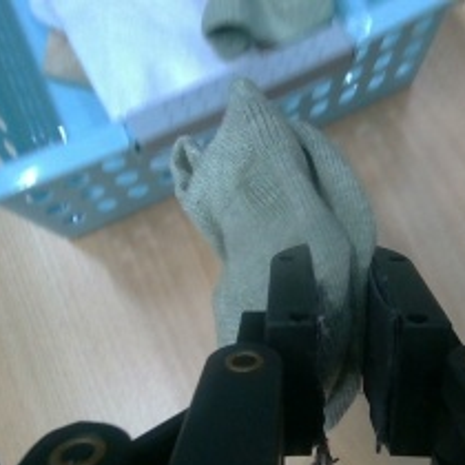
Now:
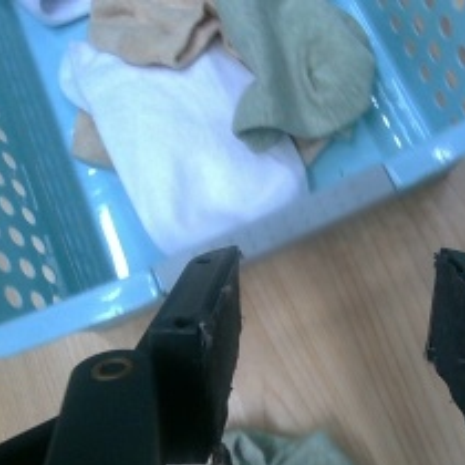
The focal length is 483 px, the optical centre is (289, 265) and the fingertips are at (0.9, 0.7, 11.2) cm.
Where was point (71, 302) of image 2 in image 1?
[38, 154]
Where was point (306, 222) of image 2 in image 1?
[271, 73]
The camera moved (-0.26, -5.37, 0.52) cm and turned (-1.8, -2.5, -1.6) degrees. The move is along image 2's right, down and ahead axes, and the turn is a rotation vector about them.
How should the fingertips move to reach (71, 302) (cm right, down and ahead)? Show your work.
In image 1: (38, 154)
Lens distortion: small
Without the rotation = (38, 154) rotated by (1.8, 2.5, 1.6) degrees = (66, 134)
Disparity in y = 134 − 302 = -168 px
Pixels from centre = 134 − 265 = -131 px
Depth = (focal length × move down − pixels from centre × move ahead) / disparity = (483 × (-5.37) − (-131) × 0.52) / (-168) = (-2593.71 − (-68.12)) / (-168) = -2525.59 / (-168) = 15.0 cm
Right of the camera = (x − centre x) × depth / focal length = (71 − 289) × 15.0 / 483 = -6.8 cm
Down from the camera = (y − centre y) × depth / focal length = (302 − 265) × 15.0 / 483 = 1.1 cm
Offset = (right, down, depth) − fingertips = (-6.8, 1.1, 15.0) − (0.9, 0.7, 11.2) = (-7.7, 0.4, 3.8) cm
If I closed now, would that point be between the fingertips? no
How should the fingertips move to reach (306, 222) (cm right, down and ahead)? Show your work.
In image 1: (271, 73)
Lens distortion: small
Without the rotation = (271, 73) rotated by (1.8, 2.5, 1.6) degrees = (298, 55)
Disparity in y = 55 − 222 = -167 px
Pixels from centre = 55 − 265 = -210 px
Depth = (focal length × move down − pixels from centre × move ahead) / disparity = (483 × (-5.37) − (-210) × 0.52) / (-167) = (-2593.71 − (-109.2)) / (-167) = -2484.51 / (-167) = 14.9 cm
Right of the camera = (x − centre x) × depth / focal length = (306 − 289) × 14.9 / 483 = 0.5 cm
Down from the camera = (y − centre y) × depth / focal length = (222 − 265) × 14.9 / 483 = -1.3 cm
Offset = (right, down, depth) − fingertips = (0.5, -1.3, 14.9) − (0.9, 0.7, 11.2) = (-0.4, -2.0, 3.7) cm
If I closed now, would that point be between the fingertips? no
